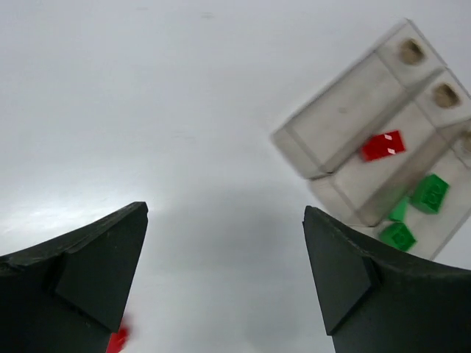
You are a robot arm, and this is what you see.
the red lego near [388, 143] to the lime brick near [427, 198] dist:
92 mm.
the red lego near [388, 143] depth value:
393 mm.
length of the red lego near [388, 143]:
58 mm.
the red lego near [388, 143]_width:
32 mm.
the lime brick near [427, 198] depth:
391 mm.
